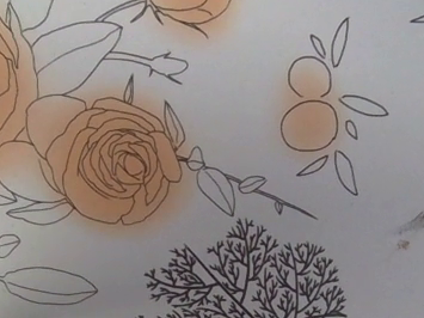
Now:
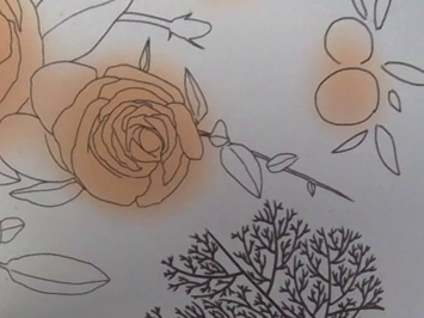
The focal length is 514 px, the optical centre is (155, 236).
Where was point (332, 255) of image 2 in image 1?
[299, 267]
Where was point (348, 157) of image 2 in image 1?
[311, 179]
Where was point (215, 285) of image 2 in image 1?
[193, 295]
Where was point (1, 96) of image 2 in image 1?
[0, 125]
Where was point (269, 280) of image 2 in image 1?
[242, 290]
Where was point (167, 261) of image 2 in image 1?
[150, 273]
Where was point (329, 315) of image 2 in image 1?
out of view
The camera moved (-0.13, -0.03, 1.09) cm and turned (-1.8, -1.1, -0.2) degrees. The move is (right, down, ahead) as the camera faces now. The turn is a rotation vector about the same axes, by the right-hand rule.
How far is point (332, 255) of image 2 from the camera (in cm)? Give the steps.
Match in image 1: (299, 267)
Lens distortion: small
With the camera's turn undone = (299, 267) rotated by (1.8, 1.1, 0.2) degrees = (309, 251)
Disparity in x = 309 - 332 = -23 px
Pixels from centre = 309 - 155 = 154 px
Depth = (focal length · move right - pixels from centre · move ahead) / disparity = (514 · (-0.13) - 154 · 1.09) / (-23) = (-66.82 - 167.86) / (-23) = -234.68 / (-23) = 10.2 cm
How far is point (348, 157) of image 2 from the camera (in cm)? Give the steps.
Match in image 1: (311, 179)
Lens distortion: small
With the camera's turn undone = (311, 179) rotated by (1.8, 1.1, 0.2) degrees = (323, 163)
Disparity in x = 323 - 348 = -25 px
Pixels from centre = 323 - 155 = 168 px
Depth = (focal length · move right - pixels from centre · move ahead) / disparity = (514 · (-0.13) - 168 · 1.09) / (-25) = (-66.82 - 183.12) / (-25) = -249.94 / (-25) = 10.0 cm
